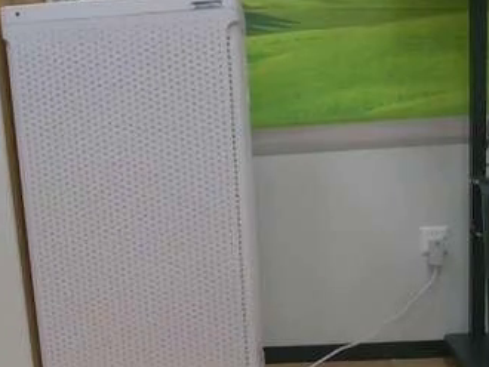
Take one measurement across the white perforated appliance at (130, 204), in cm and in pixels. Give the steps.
Physical size ≈ 55.4 cm
Opposite edges: (26, 213), (252, 195)
Size in the image = sqrt((252 - 26)^2 + (213 - 195)^2) = 227 px
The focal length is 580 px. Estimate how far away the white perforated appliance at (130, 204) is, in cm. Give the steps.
Depth = focal length * physical size / size in the image = 580 * 55.4 / 227 = 141.6 cm
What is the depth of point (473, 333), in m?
1.791
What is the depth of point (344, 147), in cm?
182.6
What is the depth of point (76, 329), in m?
1.461
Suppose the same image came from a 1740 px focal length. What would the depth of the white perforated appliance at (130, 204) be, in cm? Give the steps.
Depth = focal length * physical size / size in the image = 1740 * 55.4 / 227 = 424.7 cm
